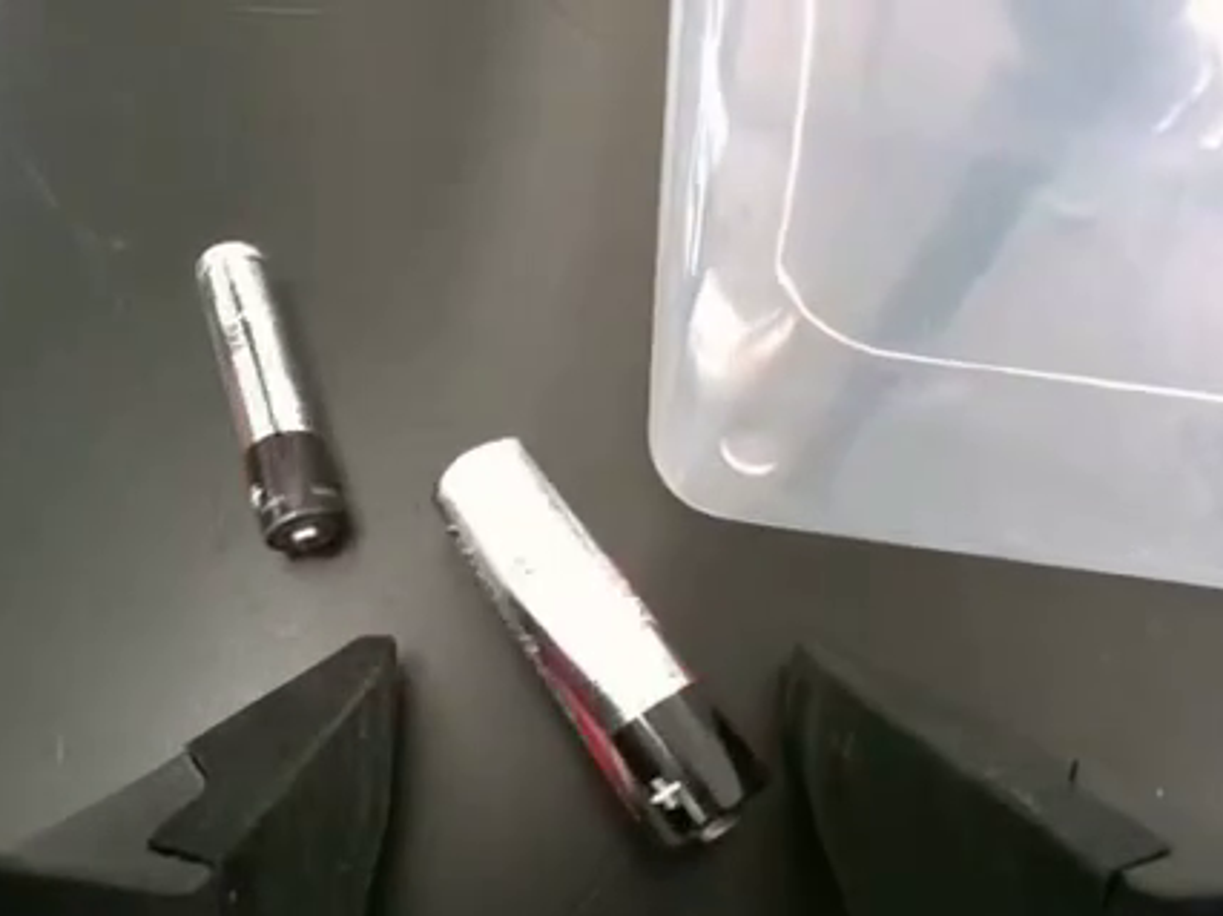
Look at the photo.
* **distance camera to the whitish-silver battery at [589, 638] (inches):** 4
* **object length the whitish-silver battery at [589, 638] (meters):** 0.05
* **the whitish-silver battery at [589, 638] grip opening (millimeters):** 13
